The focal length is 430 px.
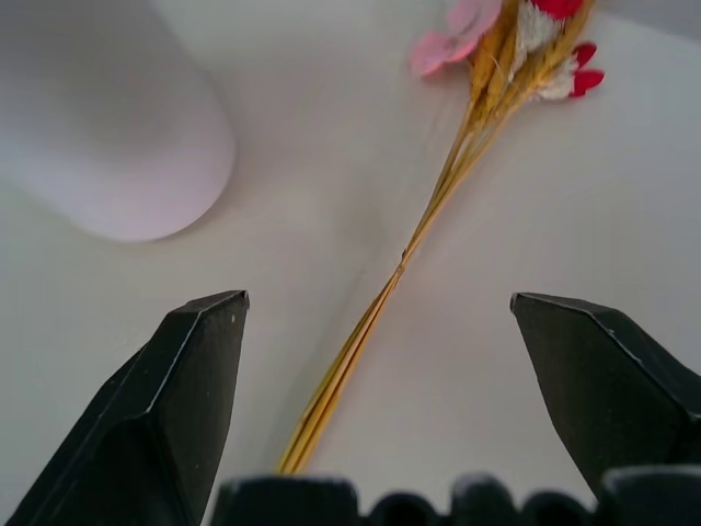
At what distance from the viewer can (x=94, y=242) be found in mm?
190

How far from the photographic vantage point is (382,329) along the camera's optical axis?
0.18 m

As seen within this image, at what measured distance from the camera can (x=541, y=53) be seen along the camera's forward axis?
19.5 cm

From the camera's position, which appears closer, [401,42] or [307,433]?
[307,433]

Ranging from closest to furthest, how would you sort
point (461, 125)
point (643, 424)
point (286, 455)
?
point (643, 424) < point (286, 455) < point (461, 125)

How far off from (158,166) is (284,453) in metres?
0.12

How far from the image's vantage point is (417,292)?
7.29 inches

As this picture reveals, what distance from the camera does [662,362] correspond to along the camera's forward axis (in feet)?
0.21

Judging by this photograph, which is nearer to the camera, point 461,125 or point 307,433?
point 307,433

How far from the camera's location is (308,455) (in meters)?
0.16

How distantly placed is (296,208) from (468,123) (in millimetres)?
90

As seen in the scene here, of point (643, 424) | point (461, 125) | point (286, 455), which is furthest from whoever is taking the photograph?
point (461, 125)

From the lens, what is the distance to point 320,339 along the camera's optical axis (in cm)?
17.9

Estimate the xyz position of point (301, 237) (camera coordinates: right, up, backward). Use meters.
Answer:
(-0.019, 0.011, -0.192)

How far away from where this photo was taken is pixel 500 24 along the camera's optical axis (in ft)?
0.63

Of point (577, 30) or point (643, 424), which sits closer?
point (643, 424)

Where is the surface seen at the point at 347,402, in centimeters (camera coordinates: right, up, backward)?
(0.1, -5.6, -17.2)

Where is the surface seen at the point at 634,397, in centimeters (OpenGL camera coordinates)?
(4.3, -2.0, -6.3)

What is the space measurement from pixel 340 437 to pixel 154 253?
11.1 centimetres

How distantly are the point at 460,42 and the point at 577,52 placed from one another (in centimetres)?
6.0

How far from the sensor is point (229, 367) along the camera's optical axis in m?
0.09

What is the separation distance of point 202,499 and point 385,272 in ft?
0.43

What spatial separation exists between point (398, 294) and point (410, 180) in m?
0.06
